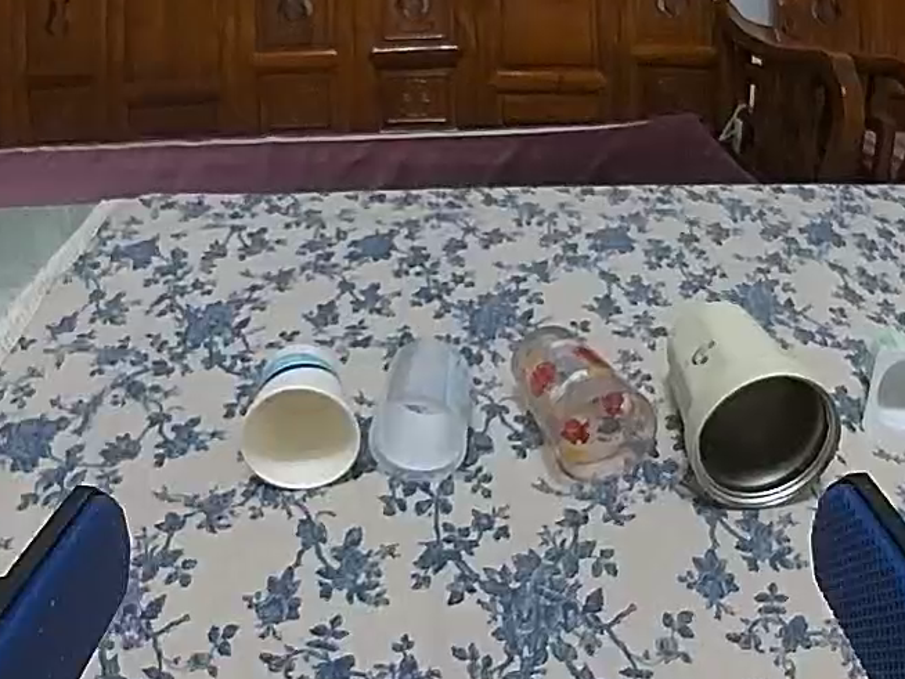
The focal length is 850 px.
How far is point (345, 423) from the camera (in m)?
0.49
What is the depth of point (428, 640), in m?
0.39
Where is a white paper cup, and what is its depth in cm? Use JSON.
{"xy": [302, 429], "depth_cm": 49.0}
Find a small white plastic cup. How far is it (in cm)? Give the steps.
Location: (424, 416)
Endpoints: (410, 478), (440, 340)
Apparent span = sqrt((440 - 410)^2 + (478 - 340)^2) = 141 px
True span ≈ 9.0 cm
Distance = focal length * true span / apparent span = 850 * 9.0 / 141 = 54.3 cm
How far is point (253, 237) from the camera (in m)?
0.83
